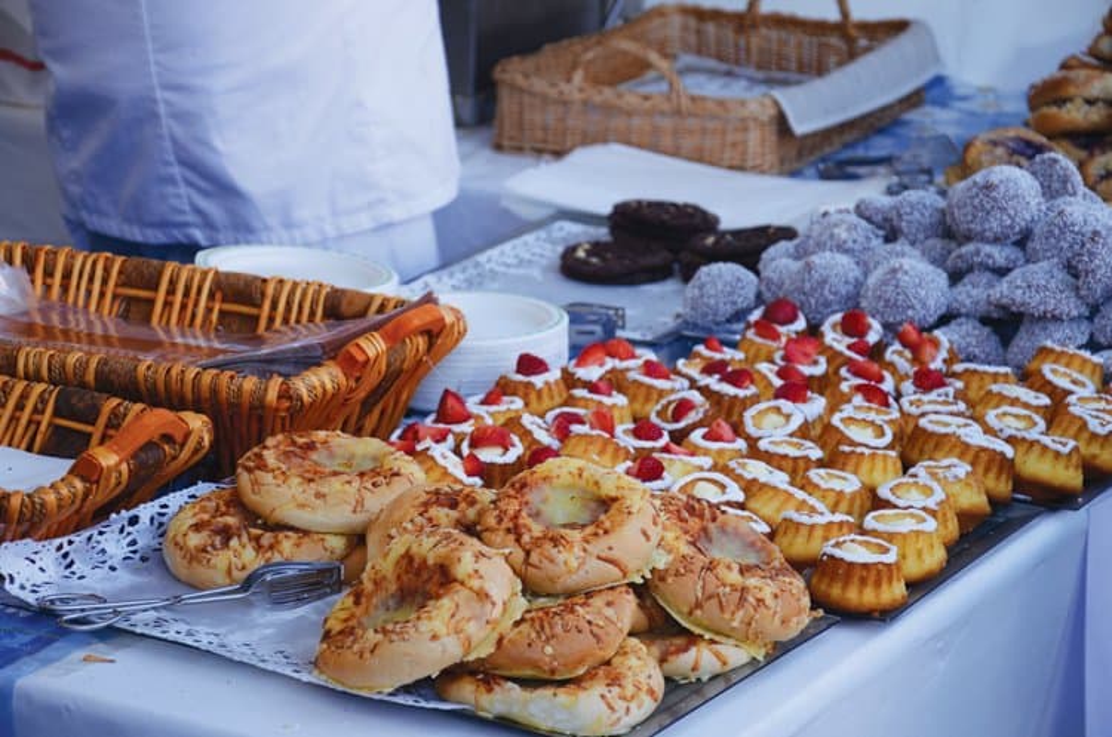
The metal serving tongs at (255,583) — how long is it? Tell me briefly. I'd say 0.18 m.
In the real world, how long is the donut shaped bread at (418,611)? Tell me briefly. It's 0.12 m long.
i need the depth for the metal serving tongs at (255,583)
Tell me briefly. Its depth is about 1.34 m.
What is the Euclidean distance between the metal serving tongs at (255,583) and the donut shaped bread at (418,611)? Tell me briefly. About 0.14 m.
